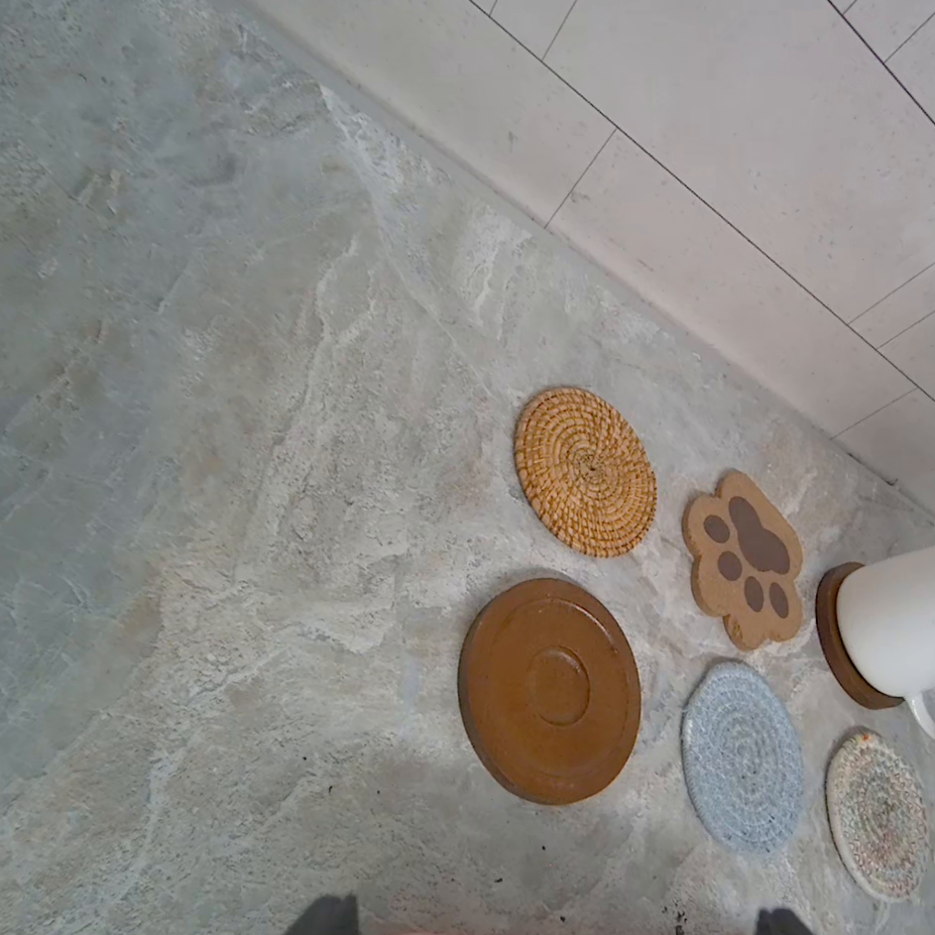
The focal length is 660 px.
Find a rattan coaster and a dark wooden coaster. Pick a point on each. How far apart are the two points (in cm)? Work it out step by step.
Rattan coaster: at (585, 474), depth ≈ 41.7 cm
Dark wooden coaster: at (545, 668), depth ≈ 35.6 cm
Difference in the image plane ≈ 10.6 cm
Depth difference = 41.7 - 35.6 = 6.1 cm
Distance = √(difference in the image plane² + depth difference²) = √(10.6² + 6.1²) = 12.2 cm
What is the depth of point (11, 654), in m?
0.240
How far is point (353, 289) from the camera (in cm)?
36.8
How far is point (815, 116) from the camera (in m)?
0.416
